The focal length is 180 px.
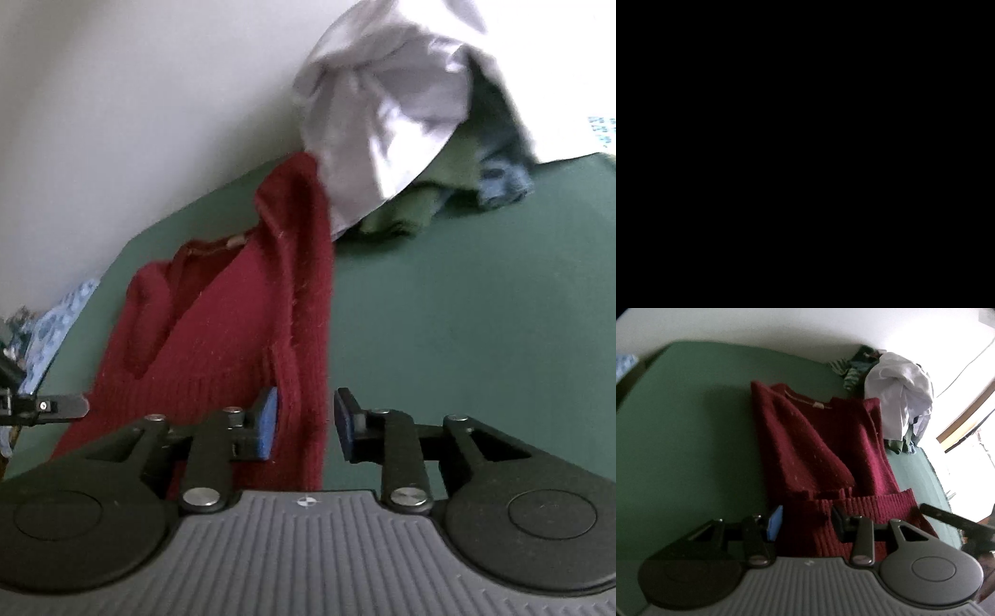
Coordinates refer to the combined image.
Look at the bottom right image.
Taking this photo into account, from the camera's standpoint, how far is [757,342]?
0.39 metres

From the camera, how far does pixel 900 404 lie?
356mm

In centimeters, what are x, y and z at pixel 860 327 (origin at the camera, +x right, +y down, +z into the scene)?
(15.6, -43.7, 41.7)

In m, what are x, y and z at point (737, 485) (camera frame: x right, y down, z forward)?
(-0.080, 0.023, 0.179)

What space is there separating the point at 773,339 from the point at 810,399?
26.6 cm

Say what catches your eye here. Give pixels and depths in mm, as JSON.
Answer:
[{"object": "green table", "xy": [687, 441], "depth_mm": 173}, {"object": "white garment", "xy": [900, 395], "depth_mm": 353}, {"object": "dark red knitted sweater", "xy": [820, 450], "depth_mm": 212}, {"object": "striped garment", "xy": [848, 372], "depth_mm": 473}]

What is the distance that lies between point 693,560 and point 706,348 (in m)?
0.46

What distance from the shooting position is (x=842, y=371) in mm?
504

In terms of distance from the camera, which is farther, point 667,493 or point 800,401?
point 800,401

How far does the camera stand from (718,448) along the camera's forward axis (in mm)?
190

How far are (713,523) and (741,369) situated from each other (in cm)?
32.8

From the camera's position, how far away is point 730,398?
244 mm

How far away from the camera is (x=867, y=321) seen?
1.303 ft

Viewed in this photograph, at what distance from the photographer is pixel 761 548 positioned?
6.6 centimetres

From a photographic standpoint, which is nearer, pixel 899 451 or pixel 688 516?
pixel 688 516

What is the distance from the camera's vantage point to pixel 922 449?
491mm

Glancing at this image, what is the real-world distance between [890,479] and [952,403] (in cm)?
111.3

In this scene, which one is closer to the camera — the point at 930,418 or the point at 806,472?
the point at 806,472
